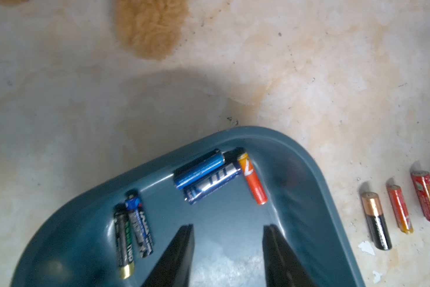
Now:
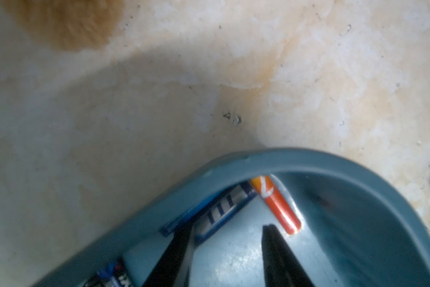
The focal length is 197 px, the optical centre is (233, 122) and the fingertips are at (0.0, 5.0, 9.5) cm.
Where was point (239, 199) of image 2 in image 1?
[231, 173]
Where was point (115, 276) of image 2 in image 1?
[138, 209]
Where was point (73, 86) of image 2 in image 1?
[134, 79]
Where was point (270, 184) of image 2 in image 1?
[251, 167]
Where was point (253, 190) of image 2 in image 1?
[239, 168]
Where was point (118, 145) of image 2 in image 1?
[155, 123]
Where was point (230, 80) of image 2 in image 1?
[234, 96]
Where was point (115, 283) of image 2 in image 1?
[137, 215]
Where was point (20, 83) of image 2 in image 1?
[101, 70]
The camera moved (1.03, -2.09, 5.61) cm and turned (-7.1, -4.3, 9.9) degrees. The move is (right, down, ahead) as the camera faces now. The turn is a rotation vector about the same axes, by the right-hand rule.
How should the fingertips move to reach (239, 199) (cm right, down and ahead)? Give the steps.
Same point in image 1: (231, 173)
Lens distortion: small
Without the rotation = (231, 173) rotated by (7.1, 4.3, -9.9) degrees = (252, 146)
Shift in y = 146 - 199 = -53 px
Pixels from centre = 146 - 122 = 24 px
Depth = (focal length * move down - pixels from centre * move ahead) / shift = (197 * (-2.09) - 24 * 5.61) / (-53) = (-411.73 - 134.64) / (-53) = -546.37 / (-53) = 10.3 cm
Right of the camera: about 0.3 cm
Down from the camera: about 3.8 cm
Offset = (right, down, depth) - fingertips = (0.3, 3.8, 10.3) - (0.0, 5.0, 9.5) = (0.3, -1.2, 0.8) cm
Between the fingers? maybe
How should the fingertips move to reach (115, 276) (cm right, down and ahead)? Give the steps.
Same point in image 1: (138, 209)
Lens distortion: small
Without the rotation = (138, 209) rotated by (7.1, 4.3, -9.9) degrees = (173, 192)
Shift in y = 192 - 276 = -84 px
Pixels from centre = 192 - 122 = 70 px
Depth = (focal length * move down - pixels from centre * move ahead) / shift = (197 * (-2.09) - 70 * 5.61) / (-84) = (-411.73 - 392.7) / (-84) = -804.43 / (-84) = 9.6 cm
Right of the camera: about -5.8 cm
Down from the camera: about 7.0 cm
Offset = (right, down, depth) - fingertips = (-5.8, 7.0, 9.6) - (0.0, 5.0, 9.5) = (-5.8, 2.0, 0.1) cm
Between the fingers? no
